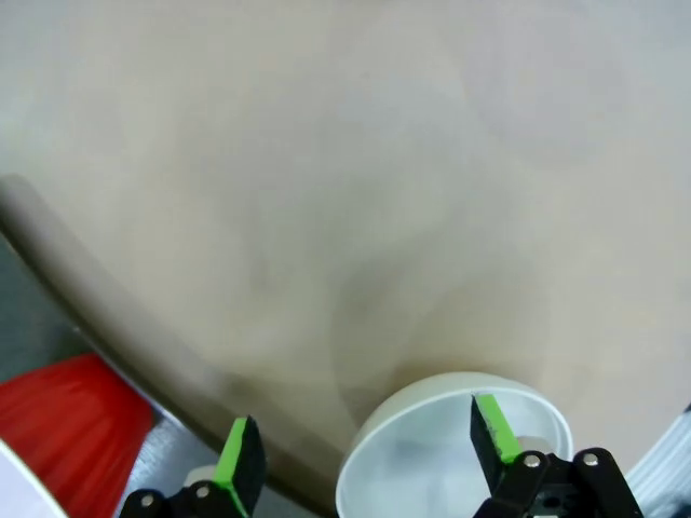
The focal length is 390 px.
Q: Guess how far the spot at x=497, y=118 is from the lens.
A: 17.1 cm
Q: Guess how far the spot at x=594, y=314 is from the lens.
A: 19.8 cm
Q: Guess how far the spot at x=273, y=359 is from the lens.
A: 18.3 cm
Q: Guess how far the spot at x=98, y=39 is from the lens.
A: 14.3 cm
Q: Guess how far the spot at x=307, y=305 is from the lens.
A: 17.9 cm
